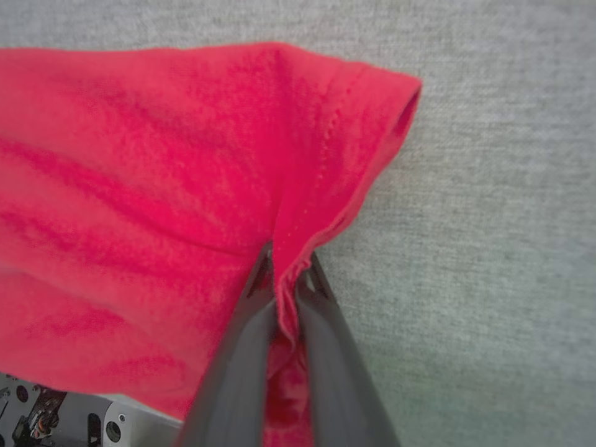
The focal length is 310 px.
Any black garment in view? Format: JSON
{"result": false}
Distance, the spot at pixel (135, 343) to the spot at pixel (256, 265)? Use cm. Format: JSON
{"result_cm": 6.7}
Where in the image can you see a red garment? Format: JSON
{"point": [96, 174]}
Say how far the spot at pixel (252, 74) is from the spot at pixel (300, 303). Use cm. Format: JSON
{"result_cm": 6.5}
